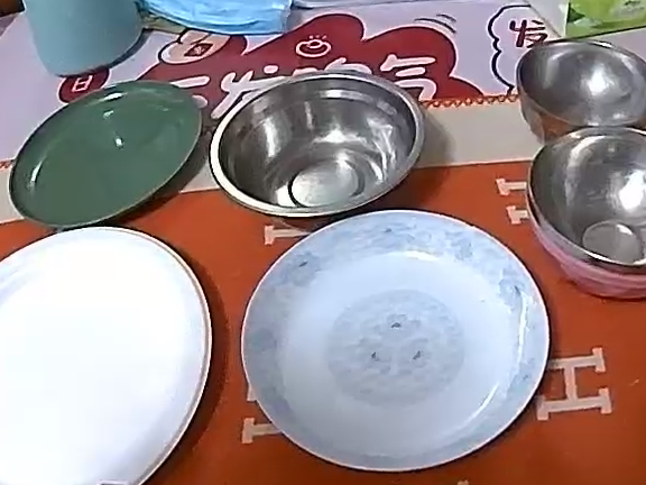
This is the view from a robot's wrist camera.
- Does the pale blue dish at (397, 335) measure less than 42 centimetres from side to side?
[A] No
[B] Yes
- [B]
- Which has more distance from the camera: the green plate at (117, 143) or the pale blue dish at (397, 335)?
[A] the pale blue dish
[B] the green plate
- [B]
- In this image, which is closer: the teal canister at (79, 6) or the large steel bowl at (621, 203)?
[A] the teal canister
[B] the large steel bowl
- [B]
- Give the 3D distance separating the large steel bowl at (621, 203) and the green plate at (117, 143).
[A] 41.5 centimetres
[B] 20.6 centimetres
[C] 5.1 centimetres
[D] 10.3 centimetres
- [A]
